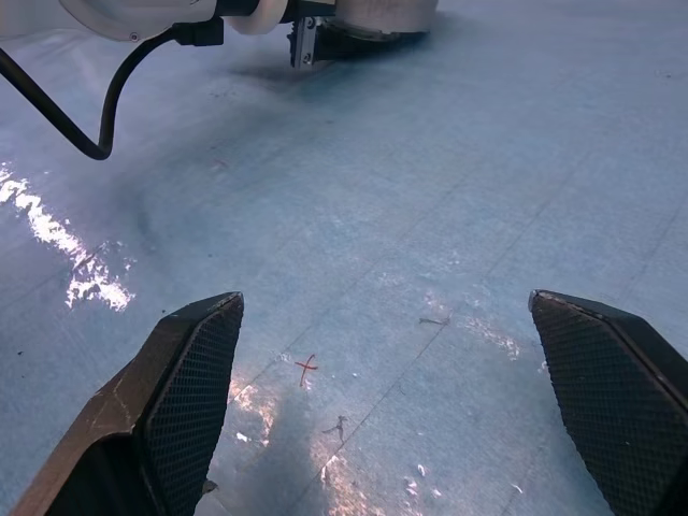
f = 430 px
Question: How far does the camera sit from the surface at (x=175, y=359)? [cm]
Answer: ~7.1 cm

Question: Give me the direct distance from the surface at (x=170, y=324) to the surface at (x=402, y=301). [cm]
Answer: ~8.8 cm

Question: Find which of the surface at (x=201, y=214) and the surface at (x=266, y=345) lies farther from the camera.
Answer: the surface at (x=201, y=214)

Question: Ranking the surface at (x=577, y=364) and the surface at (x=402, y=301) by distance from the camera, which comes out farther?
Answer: the surface at (x=402, y=301)

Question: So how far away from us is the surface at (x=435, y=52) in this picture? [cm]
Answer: ~27.7 cm

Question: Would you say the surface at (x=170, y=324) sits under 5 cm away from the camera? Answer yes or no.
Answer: no

